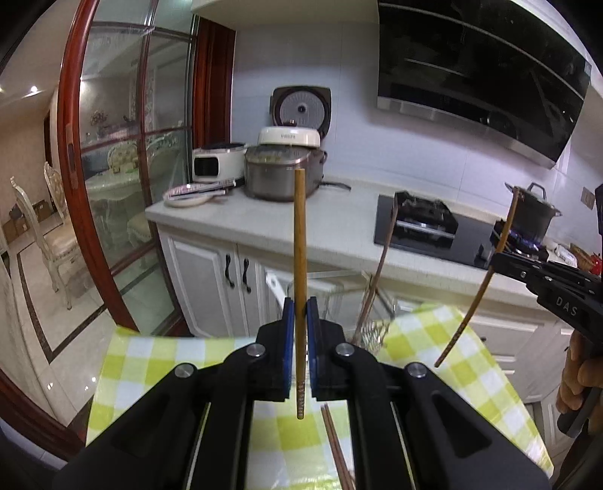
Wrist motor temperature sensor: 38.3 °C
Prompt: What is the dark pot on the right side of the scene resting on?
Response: The black stovetop

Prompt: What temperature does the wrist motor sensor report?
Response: The wrist motor sensor reports a temperature of 38.3 °C.

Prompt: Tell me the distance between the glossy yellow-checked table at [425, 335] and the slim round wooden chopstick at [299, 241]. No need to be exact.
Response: 0.46 meters

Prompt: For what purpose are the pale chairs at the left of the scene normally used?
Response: Sitting

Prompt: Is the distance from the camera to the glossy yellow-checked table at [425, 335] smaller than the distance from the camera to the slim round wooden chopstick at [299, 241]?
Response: no

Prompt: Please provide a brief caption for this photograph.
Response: Grippers and wooden sticks in a kitchen

